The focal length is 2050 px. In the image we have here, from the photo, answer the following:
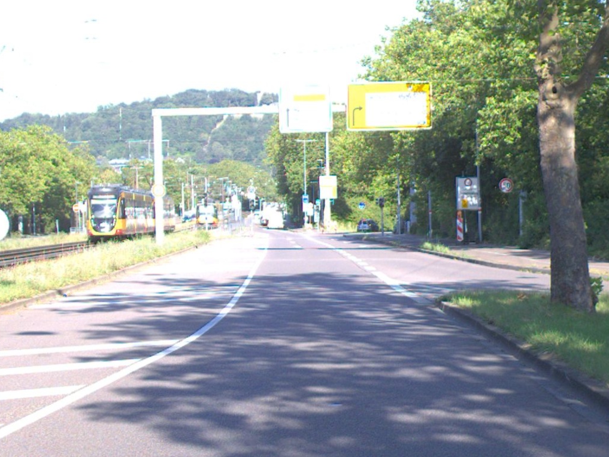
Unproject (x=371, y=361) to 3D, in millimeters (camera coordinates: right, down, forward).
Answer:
(719, 1415, 22010)

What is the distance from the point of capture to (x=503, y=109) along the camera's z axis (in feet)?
253

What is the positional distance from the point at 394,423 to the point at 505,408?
59.0 inches

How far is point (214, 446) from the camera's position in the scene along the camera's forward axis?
1385 cm

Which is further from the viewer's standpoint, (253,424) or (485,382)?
(485,382)

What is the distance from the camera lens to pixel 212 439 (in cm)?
1425

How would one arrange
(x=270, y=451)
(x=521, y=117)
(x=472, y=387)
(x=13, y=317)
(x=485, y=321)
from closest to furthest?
(x=270, y=451)
(x=472, y=387)
(x=485, y=321)
(x=13, y=317)
(x=521, y=117)

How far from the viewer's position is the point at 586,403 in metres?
17.3

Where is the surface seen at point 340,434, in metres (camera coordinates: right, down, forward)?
(0.26, 1.46, 14.66)

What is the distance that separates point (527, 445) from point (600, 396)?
10.2ft

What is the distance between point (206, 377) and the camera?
1987cm

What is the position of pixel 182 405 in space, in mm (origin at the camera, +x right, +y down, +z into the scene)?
(-1008, 1445, 16940)

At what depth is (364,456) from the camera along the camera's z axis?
43.6 ft

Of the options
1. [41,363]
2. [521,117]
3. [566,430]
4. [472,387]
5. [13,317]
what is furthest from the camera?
[521,117]

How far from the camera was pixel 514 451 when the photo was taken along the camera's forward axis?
13584 millimetres

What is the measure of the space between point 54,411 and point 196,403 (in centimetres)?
135

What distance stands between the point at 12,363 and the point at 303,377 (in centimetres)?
344

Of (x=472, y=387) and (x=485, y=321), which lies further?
(x=485, y=321)

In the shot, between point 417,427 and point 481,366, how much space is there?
592cm

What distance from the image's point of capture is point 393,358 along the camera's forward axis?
22479mm

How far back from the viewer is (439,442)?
562 inches

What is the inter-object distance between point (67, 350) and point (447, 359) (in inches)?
179

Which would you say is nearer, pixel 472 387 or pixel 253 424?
pixel 253 424
